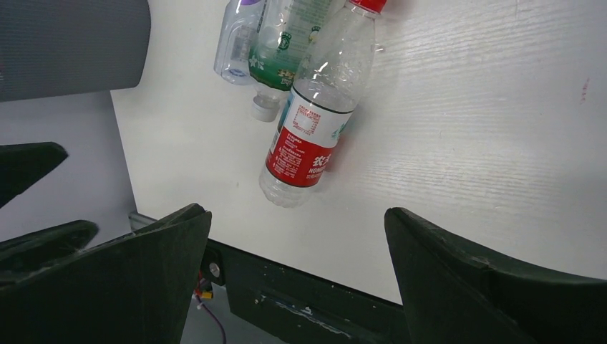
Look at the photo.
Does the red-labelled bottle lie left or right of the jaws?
right
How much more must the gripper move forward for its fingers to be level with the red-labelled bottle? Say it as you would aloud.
fourteen centimetres
